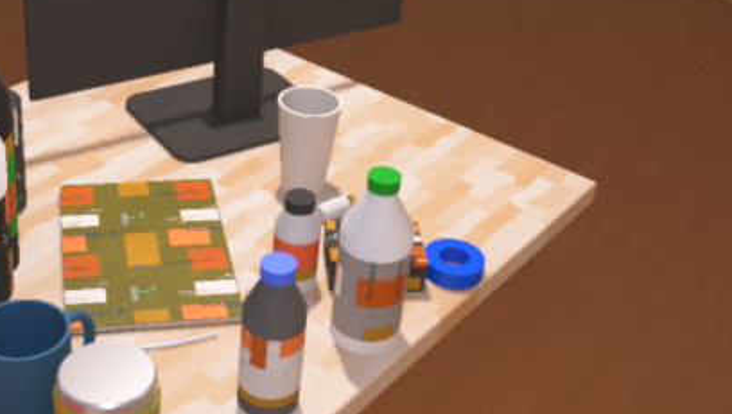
Depth estimate for the bottle at 372,267, please. (in metres) A rough figure will do. Digits only.
Answer: 1.0
Give me the range from the camera to the cup at 307,137. (in metres) A rough figure will do. Digits only.
Answer: 1.2
I'd like the distance from the camera to the point at 296,70. (in metres) A rough figure will do. Digits only.
Answer: 1.6
I want to know how far the point at 722,282 is from the camera. (in metres) A rough figure will do. Digits only.
Answer: 2.8
The point at 280,178 or the point at 395,241, farther from camera?
Answer: point at 280,178
Estimate the camera's range to the point at 413,334. (in metres) A rough figure will do. Digits only.
Answer: 1.1
